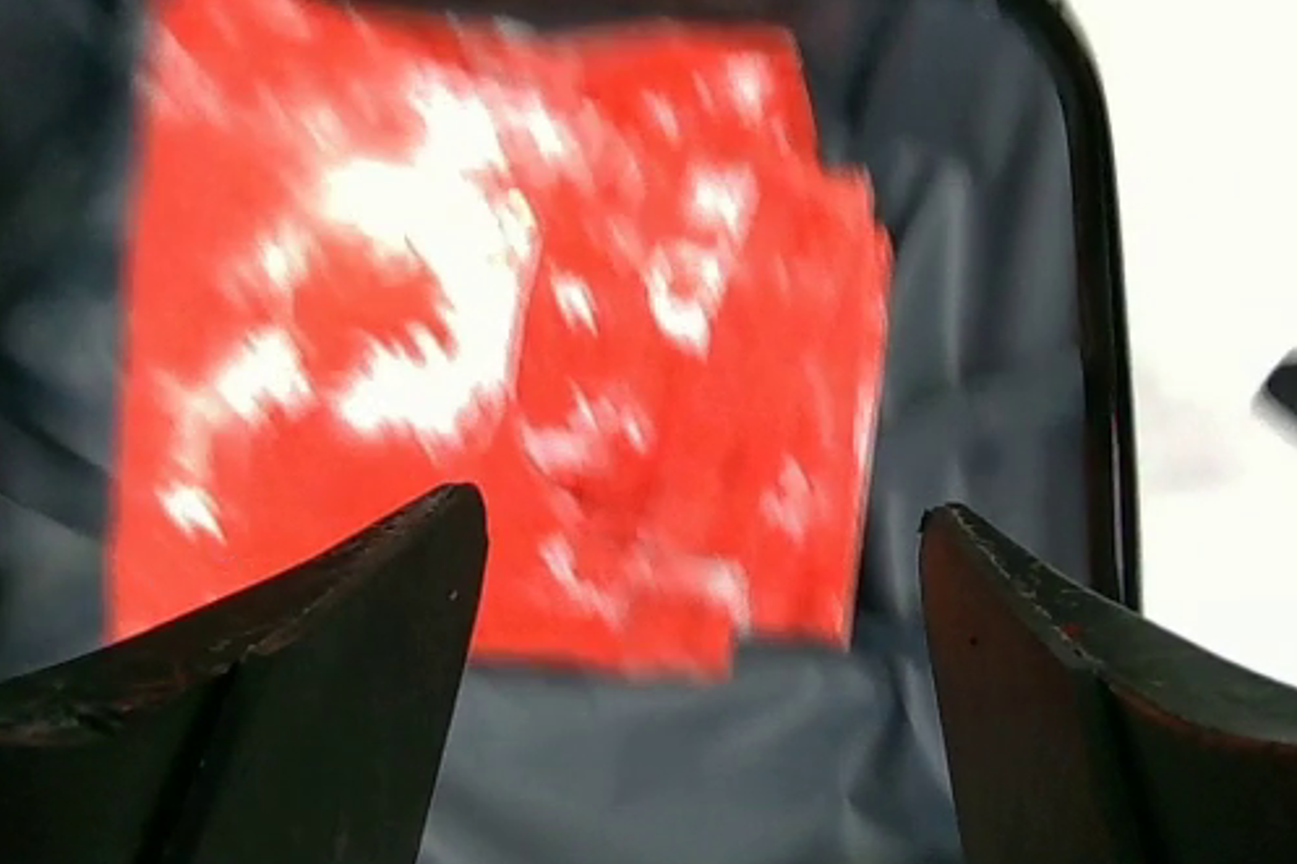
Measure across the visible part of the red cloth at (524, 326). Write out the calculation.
Physical size ≈ 25.1 cm
Opposite edges: (131, 298), (881, 352)
Size in the image = √((881 − 131)² + (352 − 298)²) = 752 px
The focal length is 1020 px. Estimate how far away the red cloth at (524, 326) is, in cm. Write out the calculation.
Depth = focal length × physical size ÷ size in the image = 1020 × 25.1 ÷ 752 = 34.0 cm
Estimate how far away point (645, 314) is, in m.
0.360
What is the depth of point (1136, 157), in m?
0.514
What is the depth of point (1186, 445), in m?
0.512
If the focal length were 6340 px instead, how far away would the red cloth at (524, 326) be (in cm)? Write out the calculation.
Depth = focal length × physical size ÷ size in the image = 6340 × 25.1 ÷ 752 = 211.6 cm
